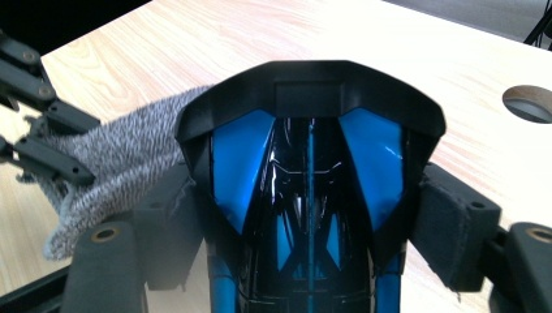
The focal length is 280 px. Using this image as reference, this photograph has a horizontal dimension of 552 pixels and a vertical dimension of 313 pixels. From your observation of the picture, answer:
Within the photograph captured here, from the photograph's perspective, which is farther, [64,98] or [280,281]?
[64,98]

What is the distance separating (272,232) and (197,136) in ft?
0.105

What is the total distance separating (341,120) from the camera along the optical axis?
0.068m

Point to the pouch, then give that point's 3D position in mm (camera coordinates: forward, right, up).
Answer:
[123,157], at (147, -79, -1)

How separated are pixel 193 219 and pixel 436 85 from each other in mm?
297

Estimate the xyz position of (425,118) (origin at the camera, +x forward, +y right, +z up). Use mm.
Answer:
(68, 36, 9)

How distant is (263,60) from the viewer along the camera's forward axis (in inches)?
13.80

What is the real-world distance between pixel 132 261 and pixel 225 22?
0.426 metres

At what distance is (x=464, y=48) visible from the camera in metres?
0.315

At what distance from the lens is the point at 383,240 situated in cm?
7.4

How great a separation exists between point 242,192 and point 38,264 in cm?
26.0

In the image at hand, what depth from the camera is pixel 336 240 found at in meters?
0.076

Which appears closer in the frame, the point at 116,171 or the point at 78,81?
the point at 116,171

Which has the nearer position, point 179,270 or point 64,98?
point 179,270

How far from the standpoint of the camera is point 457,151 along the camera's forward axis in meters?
0.241

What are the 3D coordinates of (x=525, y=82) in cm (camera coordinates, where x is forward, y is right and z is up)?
(27.5, 24.4, 7.2)

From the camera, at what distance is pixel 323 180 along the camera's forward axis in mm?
74

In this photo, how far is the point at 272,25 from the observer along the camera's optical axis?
395 millimetres
